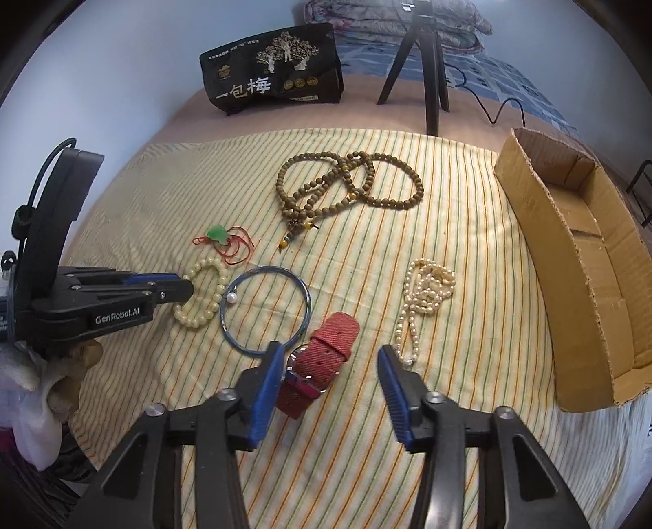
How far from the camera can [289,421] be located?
0.142 m

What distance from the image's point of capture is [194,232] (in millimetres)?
224

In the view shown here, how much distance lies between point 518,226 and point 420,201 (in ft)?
0.332

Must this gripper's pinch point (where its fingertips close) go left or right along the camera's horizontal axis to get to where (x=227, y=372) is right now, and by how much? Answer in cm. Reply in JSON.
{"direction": "left", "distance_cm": 7.2}

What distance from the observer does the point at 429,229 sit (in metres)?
0.192

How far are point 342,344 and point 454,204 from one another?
0.169 m

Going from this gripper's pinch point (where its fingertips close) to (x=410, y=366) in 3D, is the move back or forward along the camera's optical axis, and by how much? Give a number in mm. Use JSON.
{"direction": "forward", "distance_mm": 20}

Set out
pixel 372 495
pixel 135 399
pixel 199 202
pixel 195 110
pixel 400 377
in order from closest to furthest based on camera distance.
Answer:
pixel 400 377 < pixel 372 495 < pixel 135 399 < pixel 199 202 < pixel 195 110

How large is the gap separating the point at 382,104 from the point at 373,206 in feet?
0.808

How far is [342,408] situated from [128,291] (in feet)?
0.498

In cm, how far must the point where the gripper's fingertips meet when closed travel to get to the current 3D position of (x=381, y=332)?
4.7

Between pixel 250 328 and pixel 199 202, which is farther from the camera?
pixel 199 202

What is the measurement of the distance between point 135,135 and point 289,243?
0.507 meters

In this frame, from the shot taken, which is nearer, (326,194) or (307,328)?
(307,328)

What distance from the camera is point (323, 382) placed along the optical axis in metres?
0.118

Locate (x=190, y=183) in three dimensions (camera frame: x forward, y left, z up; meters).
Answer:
(0.263, 0.172, 0.125)

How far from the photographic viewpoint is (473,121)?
11.19 inches

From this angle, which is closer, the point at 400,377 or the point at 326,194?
the point at 400,377

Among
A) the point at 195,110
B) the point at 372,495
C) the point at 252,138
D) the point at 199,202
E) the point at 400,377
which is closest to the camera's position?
the point at 400,377

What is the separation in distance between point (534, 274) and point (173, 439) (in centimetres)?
25.6

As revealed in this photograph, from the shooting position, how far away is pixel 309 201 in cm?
21.4

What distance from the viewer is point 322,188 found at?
0.730 feet

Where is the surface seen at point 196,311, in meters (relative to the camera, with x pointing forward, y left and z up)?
(0.185, 0.108, -0.023)

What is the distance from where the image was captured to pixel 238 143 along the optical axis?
28.8 centimetres

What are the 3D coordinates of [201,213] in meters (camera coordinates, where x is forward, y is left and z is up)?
(0.234, 0.133, 0.073)

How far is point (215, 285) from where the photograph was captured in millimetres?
194

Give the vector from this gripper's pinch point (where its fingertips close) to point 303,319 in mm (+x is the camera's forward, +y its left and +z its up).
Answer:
(43, 18, 11)
